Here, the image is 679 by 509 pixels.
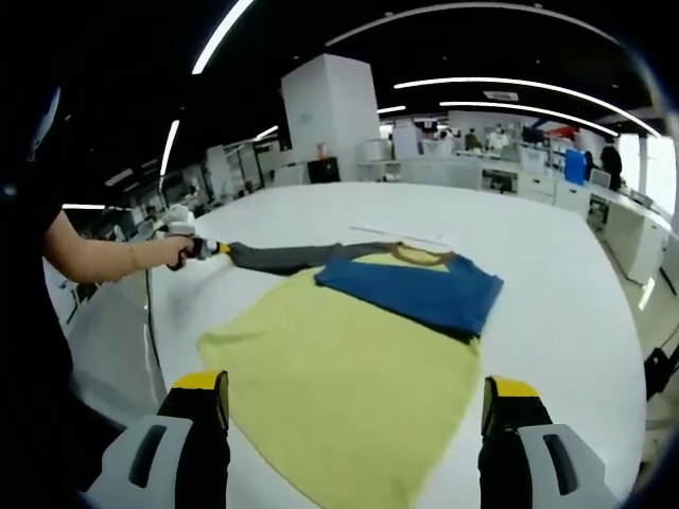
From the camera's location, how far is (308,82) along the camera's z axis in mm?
2318

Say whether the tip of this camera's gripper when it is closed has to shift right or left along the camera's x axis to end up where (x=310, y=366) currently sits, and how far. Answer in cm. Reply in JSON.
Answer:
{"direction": "left", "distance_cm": 6.0}

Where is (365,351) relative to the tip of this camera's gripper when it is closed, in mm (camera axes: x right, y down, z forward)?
(6, 39, 132)

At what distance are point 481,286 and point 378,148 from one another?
2.628 m

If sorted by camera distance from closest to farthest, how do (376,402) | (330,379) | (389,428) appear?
(389,428)
(376,402)
(330,379)

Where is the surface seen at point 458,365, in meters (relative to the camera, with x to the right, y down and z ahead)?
(0.120, 0.103, 0.216)

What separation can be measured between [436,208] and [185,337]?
2.506 feet

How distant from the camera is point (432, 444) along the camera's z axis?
14.8 cm

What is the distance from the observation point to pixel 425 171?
1.041 meters

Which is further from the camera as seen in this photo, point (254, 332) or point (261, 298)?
point (261, 298)

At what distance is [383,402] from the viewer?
0.198m

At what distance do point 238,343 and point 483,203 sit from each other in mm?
851

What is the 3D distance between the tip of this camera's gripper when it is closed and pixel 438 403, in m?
0.119

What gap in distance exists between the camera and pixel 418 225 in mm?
574

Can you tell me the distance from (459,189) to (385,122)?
562.0cm

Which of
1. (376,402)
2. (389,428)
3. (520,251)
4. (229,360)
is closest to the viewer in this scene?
(389,428)

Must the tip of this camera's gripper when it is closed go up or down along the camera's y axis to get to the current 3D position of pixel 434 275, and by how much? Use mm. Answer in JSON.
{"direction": "up", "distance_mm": 52}

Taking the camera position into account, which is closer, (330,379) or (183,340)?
(330,379)

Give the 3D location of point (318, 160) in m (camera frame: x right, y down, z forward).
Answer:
(-0.430, -1.508, 2.722)

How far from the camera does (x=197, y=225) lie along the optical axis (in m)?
1.225

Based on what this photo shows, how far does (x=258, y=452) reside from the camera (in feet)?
0.516

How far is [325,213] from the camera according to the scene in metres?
0.800

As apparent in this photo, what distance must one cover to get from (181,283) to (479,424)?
71.2 centimetres

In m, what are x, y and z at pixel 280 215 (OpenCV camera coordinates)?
(-0.296, -0.242, 0.892)

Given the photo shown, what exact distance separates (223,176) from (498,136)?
711.2cm

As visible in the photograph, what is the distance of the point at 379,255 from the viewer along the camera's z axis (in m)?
0.454

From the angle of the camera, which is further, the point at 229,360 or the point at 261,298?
the point at 261,298
